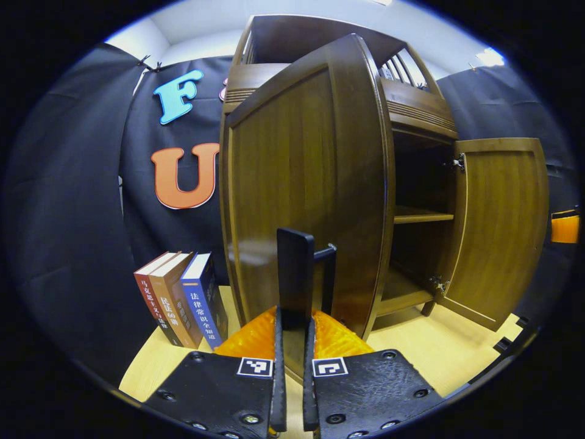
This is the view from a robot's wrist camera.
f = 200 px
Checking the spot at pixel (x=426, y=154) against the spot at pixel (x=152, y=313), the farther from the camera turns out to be the spot at pixel (x=426, y=154).
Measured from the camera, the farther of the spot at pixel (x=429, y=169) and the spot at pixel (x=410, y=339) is the spot at pixel (x=429, y=169).
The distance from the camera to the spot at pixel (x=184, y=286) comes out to 0.310m.
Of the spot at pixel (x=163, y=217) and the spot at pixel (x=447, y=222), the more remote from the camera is the spot at pixel (x=163, y=217).
